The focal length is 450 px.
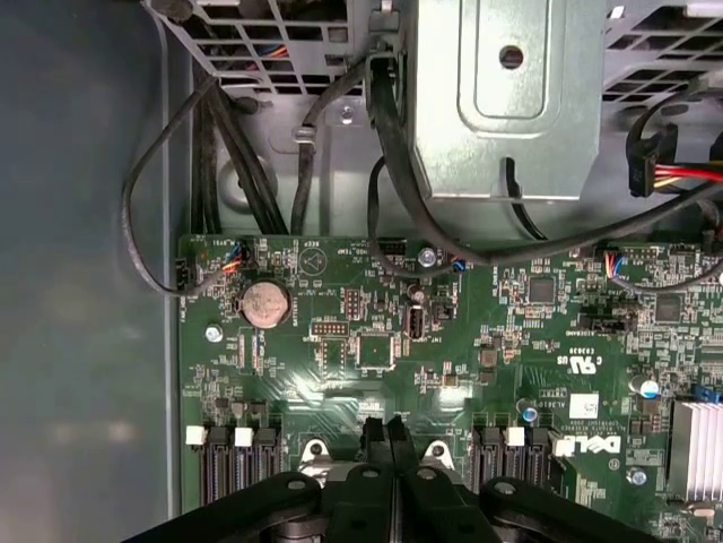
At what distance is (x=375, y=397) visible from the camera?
203mm

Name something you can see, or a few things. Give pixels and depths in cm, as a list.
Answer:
- drive cage [497,79]: 11.3 cm

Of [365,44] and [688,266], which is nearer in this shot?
[365,44]

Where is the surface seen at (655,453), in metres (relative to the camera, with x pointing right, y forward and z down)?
(0.138, 0.206, 0.080)

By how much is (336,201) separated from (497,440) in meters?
0.128

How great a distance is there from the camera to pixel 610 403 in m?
0.204

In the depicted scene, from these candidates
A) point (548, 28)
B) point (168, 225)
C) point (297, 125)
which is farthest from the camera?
point (297, 125)

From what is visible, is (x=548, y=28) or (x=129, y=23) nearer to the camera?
(x=548, y=28)

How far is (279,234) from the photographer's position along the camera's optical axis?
0.682 feet

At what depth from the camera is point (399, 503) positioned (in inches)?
4.31

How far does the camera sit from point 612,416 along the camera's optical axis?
0.204 m

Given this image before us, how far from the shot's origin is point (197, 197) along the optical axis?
207mm

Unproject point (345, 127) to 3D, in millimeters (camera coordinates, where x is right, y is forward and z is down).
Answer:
(-7, 207, -71)

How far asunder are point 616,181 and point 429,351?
11.9cm

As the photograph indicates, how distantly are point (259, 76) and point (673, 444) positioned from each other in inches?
9.52

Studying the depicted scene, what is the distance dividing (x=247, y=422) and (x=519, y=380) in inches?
4.91

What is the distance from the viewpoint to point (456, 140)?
11.4cm

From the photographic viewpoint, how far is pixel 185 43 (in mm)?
149
